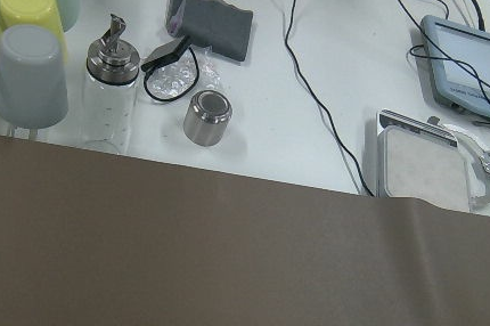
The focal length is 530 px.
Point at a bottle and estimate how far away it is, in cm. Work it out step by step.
Position in the image: (113, 58)
Opposite edges: (86, 80), (136, 87)
Span in the image = sqrt((136 - 86)**2 + (87 - 80)**2) = 50 px
Actual span ~ 4.9 cm
Distance from the camera = focal length * actual span / span in the image = 530 * 4.9 / 50 = 51.9 cm
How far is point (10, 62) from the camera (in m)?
0.488
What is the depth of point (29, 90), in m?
0.510
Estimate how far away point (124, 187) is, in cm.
52.0
